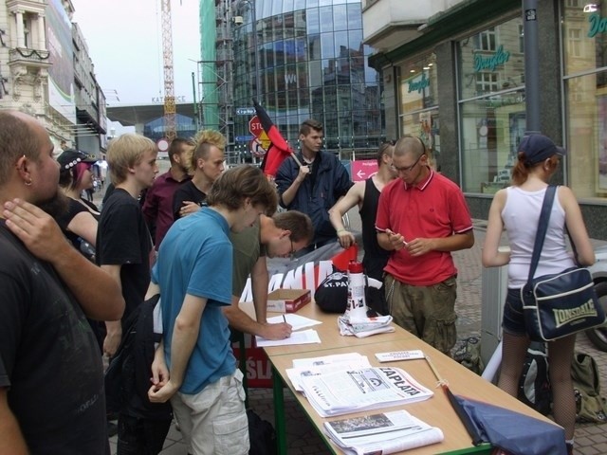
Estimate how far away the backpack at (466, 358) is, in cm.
463.1
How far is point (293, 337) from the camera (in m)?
3.307
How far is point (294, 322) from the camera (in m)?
3.764
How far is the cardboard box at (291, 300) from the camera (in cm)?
415.6
